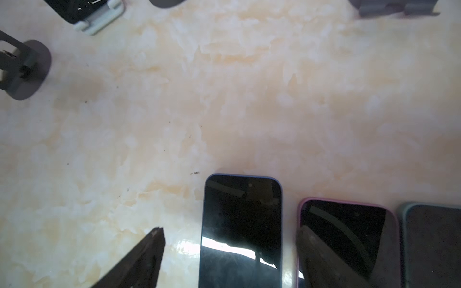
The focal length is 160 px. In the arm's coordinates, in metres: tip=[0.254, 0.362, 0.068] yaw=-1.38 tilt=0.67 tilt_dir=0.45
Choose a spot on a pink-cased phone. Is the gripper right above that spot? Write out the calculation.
Pink-cased phone: at (394, 222)
Where the gripper would land: (238, 215)
Error right in the picture ≈ 0.119 m
Error up in the picture ≈ -0.001 m
Picture right, in the arm's axes = (cos(yaw), sin(yaw)) = (cos(-1.38), sin(-1.38)) = (0.190, -0.982)
Picture up, in the arm's axes = (-sin(yaw), cos(yaw)) = (0.982, 0.190)
Move = error right × picture right + error up × picture up = 0.119 × (0.190, -0.982) + (-0.001) × (0.982, 0.190) = (0.022, -0.117) m
Target = tip + move = (0.254, 0.362) + (0.022, -0.117) = (0.276, 0.245) m
Length of the move = √(0.022² + (-0.117)²) = 0.119 m
Lined up (within 0.02 m)? 0.119 ≥ 0.02, so no
